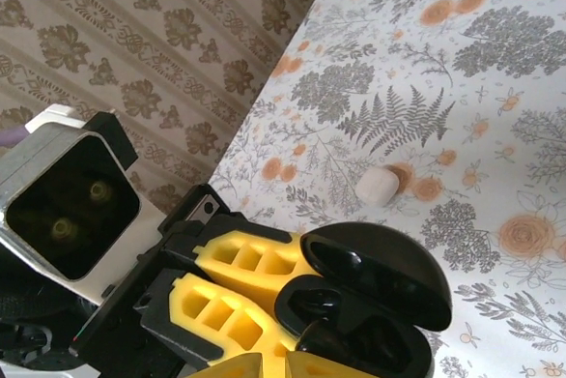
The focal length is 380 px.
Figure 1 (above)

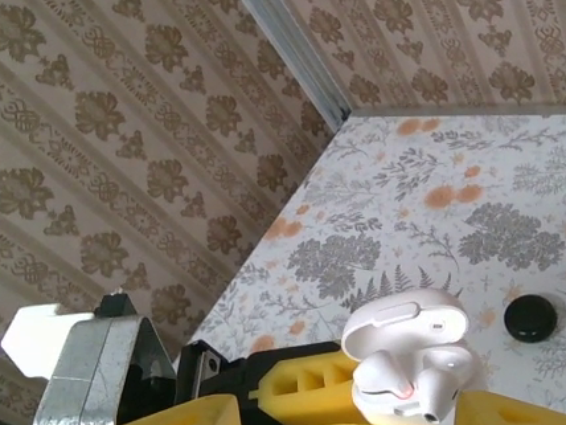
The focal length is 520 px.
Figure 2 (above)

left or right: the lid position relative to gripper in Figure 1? right
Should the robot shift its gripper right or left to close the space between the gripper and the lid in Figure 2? right
